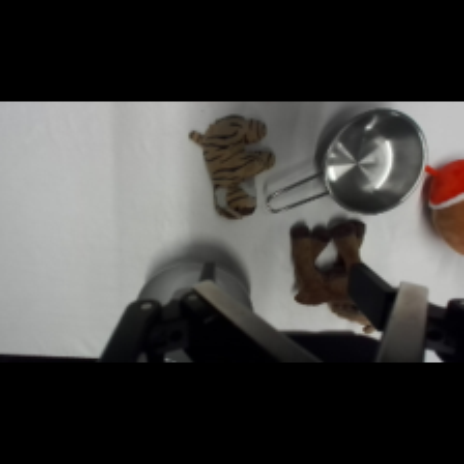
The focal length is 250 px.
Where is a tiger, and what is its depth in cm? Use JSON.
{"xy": [233, 160], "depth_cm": 32.5}
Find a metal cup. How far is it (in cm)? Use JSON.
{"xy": [371, 160], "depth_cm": 37.6}
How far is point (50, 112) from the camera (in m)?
0.354
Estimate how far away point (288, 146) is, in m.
0.371
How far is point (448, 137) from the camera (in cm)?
37.2
